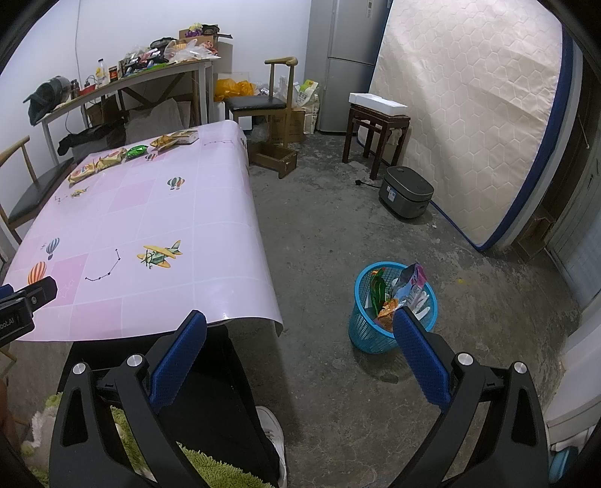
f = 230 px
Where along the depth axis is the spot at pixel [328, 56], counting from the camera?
approx. 1421 millimetres

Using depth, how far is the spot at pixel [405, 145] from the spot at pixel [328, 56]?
approx. 999 millimetres

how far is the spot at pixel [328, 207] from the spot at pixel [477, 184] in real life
approx. 881 millimetres

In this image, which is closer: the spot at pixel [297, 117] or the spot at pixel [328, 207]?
the spot at pixel [328, 207]

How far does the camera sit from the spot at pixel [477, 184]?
approx. 960 millimetres

